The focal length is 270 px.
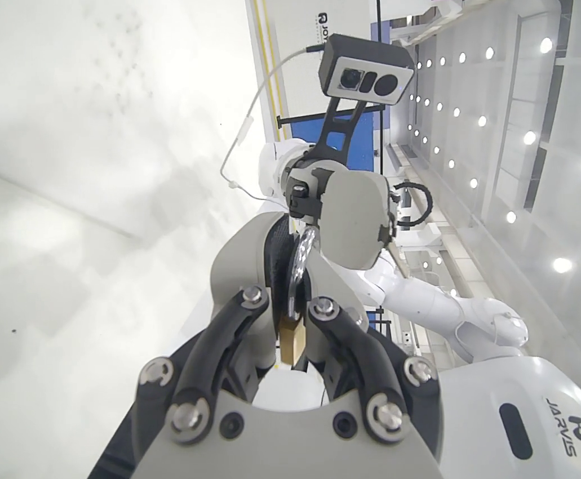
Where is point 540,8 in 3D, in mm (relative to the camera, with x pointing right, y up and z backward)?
(4619, 4280, -4310)

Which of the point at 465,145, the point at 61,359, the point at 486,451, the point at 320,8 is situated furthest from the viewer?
the point at 465,145

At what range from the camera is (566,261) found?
431.6 centimetres

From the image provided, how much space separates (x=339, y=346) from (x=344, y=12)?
3.125m

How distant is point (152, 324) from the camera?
0.302 m

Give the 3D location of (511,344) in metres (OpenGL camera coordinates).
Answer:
(0.414, -0.196, -0.476)

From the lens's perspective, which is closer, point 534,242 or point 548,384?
point 548,384

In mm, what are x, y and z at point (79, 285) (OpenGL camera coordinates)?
(-172, -37, -216)

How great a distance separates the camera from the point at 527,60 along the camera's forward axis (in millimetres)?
4739

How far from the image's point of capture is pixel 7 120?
0.160 meters

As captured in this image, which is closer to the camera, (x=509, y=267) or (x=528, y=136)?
(x=528, y=136)

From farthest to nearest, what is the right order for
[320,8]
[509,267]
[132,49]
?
[509,267] → [320,8] → [132,49]

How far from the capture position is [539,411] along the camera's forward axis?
1.075 feet

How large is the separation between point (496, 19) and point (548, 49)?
1.610 m

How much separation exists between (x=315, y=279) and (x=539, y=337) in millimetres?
6814

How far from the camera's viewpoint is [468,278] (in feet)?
19.089

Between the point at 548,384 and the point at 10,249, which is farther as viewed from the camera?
the point at 548,384

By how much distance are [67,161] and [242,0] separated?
0.528m

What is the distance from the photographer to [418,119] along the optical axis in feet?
24.880

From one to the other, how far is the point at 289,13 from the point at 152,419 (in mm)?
3243

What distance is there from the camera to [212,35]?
0.409m

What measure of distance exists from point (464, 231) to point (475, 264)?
3.067 ft

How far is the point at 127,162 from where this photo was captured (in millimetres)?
258
